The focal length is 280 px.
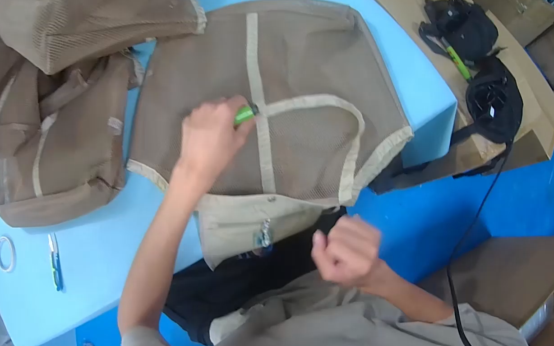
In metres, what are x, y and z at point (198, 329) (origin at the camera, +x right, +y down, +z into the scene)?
(-0.173, 0.350, 0.534)

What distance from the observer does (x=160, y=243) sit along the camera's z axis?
1.083 feet

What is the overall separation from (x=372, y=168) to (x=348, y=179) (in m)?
0.08

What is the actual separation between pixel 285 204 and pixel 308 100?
173 mm

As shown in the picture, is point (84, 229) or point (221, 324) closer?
point (84, 229)

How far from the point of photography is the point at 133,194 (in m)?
0.45

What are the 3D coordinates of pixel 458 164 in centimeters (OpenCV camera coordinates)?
(44.8, -3.4, 57.9)

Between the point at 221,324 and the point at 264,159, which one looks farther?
the point at 221,324

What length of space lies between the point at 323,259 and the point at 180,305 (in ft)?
1.30

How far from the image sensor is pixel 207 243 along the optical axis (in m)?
0.43

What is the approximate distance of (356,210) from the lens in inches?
47.62

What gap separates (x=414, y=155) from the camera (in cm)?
71.4

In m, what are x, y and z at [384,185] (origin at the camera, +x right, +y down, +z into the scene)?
(0.420, 0.041, 1.027)

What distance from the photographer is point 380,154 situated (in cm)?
44.5

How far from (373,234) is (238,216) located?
203mm

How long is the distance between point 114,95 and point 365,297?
631mm

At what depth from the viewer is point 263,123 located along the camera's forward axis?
45.4 cm

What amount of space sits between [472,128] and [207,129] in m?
0.56

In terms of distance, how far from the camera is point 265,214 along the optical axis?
42.6cm

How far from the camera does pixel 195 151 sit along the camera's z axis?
0.36m
